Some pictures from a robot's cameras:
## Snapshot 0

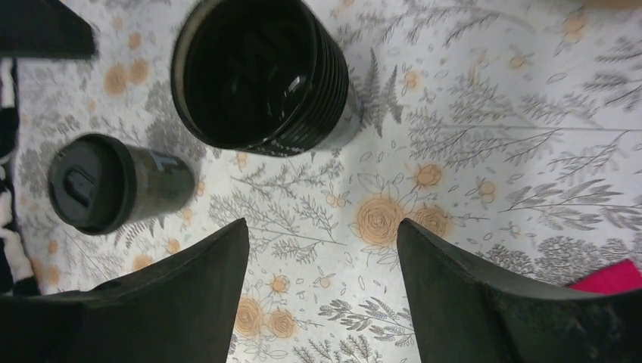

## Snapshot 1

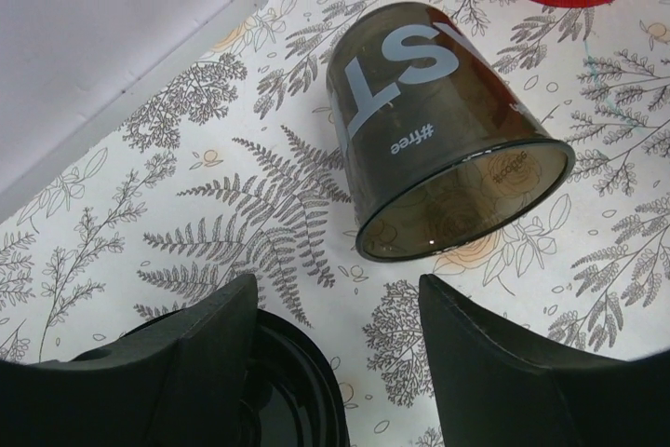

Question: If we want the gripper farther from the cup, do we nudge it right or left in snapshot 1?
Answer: left

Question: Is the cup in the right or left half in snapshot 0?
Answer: left

